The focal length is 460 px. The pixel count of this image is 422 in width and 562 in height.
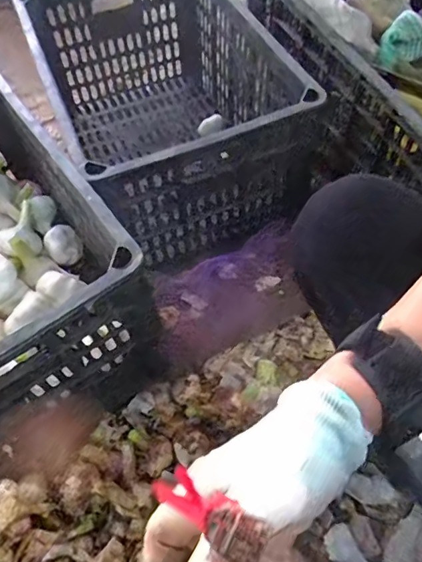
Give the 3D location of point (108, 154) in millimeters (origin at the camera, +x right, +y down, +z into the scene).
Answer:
(-187, -230, 831)

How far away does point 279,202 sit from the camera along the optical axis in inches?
26.25

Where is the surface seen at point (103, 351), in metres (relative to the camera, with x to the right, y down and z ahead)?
(-0.115, 0.076, 0.493)

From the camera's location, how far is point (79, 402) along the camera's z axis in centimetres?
54.3

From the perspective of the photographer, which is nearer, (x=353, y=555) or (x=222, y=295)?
(x=353, y=555)

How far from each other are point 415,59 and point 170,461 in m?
0.690

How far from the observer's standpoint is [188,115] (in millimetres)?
897

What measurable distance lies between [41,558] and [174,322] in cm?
32.3

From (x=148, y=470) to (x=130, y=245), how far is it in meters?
0.331

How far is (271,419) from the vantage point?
260 millimetres

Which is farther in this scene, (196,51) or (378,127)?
(196,51)

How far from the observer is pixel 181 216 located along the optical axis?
0.616 metres

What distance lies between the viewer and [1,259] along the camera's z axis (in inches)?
22.47

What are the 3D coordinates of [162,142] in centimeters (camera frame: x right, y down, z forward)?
(-8.9, -25.3, 84.0)

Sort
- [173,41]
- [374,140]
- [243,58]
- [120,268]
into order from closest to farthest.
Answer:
[120,268]
[374,140]
[243,58]
[173,41]

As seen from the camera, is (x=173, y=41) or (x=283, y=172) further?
(x=173, y=41)

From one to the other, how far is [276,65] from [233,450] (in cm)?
53.4

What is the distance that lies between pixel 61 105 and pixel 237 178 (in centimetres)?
23.4

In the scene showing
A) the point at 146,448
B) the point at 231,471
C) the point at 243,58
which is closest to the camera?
the point at 231,471

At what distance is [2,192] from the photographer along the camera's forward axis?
65.7 centimetres

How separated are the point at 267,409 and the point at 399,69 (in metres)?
0.526

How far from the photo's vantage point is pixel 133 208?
566 mm

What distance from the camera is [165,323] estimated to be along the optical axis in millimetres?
655
